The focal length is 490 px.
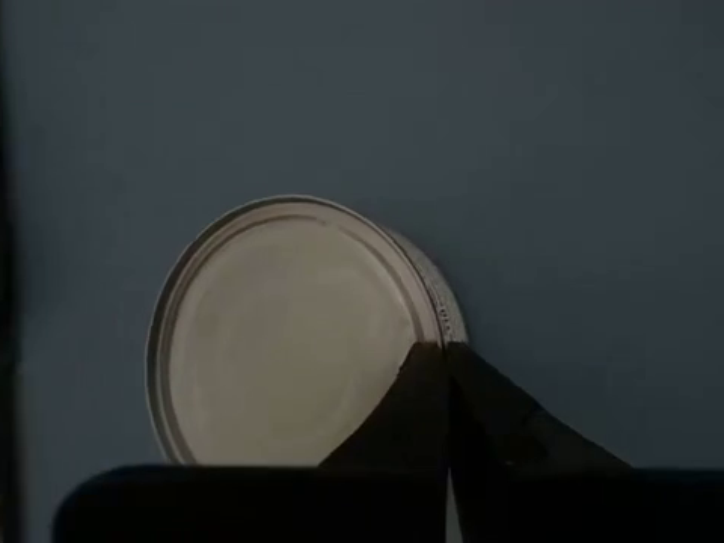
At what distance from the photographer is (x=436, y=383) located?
0.080 meters

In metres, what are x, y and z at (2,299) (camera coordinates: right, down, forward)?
(-0.150, 0.012, 0.212)

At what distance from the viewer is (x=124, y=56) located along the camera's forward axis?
19.1 cm

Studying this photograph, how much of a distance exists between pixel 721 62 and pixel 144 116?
0.593ft

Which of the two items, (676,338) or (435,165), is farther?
(435,165)

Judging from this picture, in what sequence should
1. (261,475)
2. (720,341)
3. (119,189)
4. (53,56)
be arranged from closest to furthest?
(261,475), (720,341), (119,189), (53,56)

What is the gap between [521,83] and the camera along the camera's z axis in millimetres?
127

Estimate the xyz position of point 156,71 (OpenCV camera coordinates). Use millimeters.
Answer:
(-75, -73, 184)

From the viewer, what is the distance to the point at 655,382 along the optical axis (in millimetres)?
109

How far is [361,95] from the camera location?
147 millimetres

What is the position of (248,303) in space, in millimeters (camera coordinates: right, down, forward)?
(-29, 8, 127)

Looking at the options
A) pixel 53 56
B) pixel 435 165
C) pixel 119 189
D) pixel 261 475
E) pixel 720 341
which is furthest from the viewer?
pixel 53 56

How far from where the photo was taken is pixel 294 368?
0.397ft

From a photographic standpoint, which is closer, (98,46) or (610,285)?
(610,285)

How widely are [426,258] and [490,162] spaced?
31 millimetres

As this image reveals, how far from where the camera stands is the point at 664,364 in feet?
0.357

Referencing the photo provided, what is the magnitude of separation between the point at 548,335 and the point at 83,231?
0.174 m

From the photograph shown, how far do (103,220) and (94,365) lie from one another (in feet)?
0.178

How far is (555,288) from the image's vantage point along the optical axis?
120 mm

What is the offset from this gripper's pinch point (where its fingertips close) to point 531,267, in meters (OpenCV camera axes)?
(0.026, -0.020, 0.015)

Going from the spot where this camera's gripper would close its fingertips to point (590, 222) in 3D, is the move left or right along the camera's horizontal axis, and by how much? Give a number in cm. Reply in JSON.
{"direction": "right", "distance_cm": 3.9}

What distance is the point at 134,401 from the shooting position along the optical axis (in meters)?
0.177

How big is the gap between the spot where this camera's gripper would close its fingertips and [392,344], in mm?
11

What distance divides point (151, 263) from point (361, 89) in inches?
3.76

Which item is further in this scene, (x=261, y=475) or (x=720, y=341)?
(x=720, y=341)

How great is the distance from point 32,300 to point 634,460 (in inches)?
8.69

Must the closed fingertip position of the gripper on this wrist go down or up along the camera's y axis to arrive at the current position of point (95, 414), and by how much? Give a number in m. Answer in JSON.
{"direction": "down", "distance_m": 0.033}
